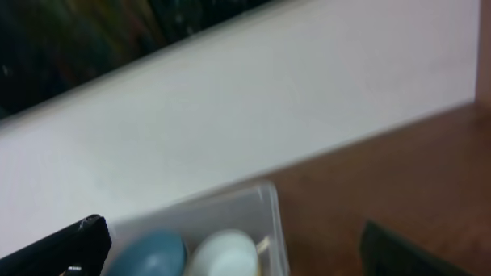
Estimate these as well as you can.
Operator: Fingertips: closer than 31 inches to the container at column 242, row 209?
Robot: Yes.
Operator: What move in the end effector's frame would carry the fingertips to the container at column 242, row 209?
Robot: Right: 0.8 inches, down: 9.2 inches, forward: 12.3 inches.
